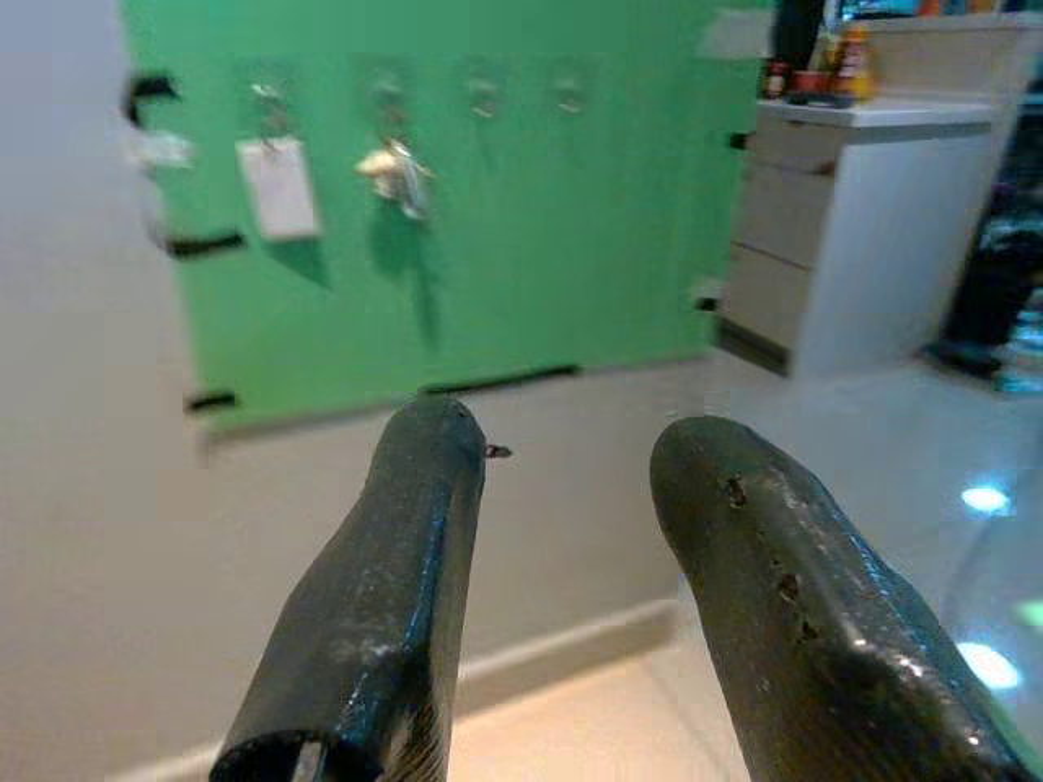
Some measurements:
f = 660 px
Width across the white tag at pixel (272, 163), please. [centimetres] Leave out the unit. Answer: 4.6
